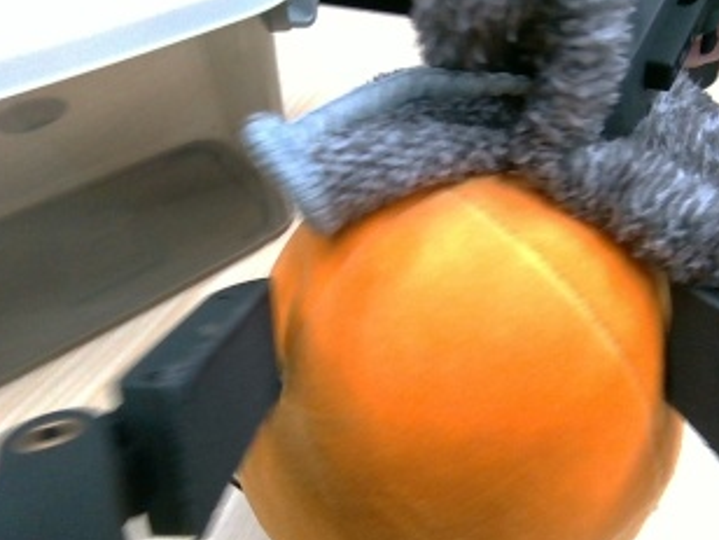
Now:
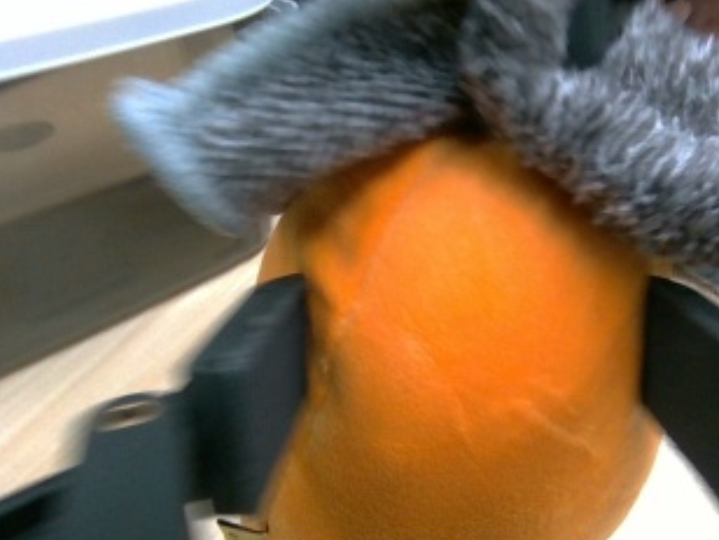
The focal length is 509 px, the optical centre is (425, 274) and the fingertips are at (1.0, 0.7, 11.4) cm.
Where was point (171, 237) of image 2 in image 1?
[200, 218]
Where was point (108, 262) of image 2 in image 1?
[140, 245]
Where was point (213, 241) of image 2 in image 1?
[241, 222]
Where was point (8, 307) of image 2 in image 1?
[47, 292]
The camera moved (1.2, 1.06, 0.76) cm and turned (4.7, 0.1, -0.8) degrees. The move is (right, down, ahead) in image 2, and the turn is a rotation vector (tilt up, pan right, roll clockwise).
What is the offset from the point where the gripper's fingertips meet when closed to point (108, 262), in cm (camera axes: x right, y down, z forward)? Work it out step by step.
Same point in image 1: (140, 245)
Lens distortion: small
With the camera's turn undone = (140, 245) rotated by (-4.7, -0.1, 0.8) degrees = (139, 283)
Shift in x = 139 − 108 = 31 px
Pixels from centre = 139 − 425 = -286 px
Depth = (focal length × move right − pixels from centre × move ahead) ÷ shift = (509 × 1.2 − (-286) × 0.76) ÷ 31 = (610.8 − (-217.36)) ÷ 31 = 828.16 ÷ 31 = 26.7 cm
Right of the camera ≈ -16.8 cm
Down from the camera ≈ -0.6 cm
Offset = (right, down, depth) − fingertips = (-16.8, -0.6, 26.7) − (1.0, 0.7, 11.4) = (-17.8, -1.3, 15.3) cm
Between the fingers? no
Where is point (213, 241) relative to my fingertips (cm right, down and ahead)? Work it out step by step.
Same point in image 1: (241, 222)
Lens distortion: small
With the camera's turn undone = (241, 222) rotated by (-4.7, -0.1, 0.8) degrees = (241, 261)
Shift in x = 241 − 213 = 28 px
Pixels from centre = 241 − 425 = -184 px
Depth = (focal length × move right − pixels from centre × move ahead) ÷ shift = (509 × 1.2 − (-184) × 0.76) ÷ 28 = (610.8 − (-139.84)) ÷ 28 = 750.64 ÷ 28 = 26.8 cm
Right of the camera = (x − centre x) × depth ÷ focal length = (213 − 425) × 26.8 ÷ 509 = -11.2 cm
Down from the camera = (y − centre y) × depth ÷ focal length = (241 − 274) × 26.8 ÷ 509 = -1.7 cm
Offset = (right, down, depth) − fingertips = (-11.2, -1.7, 26.8) − (1.0, 0.7, 11.4) = (-12.2, -2.4, 15.4) cm
Between the fingers? no
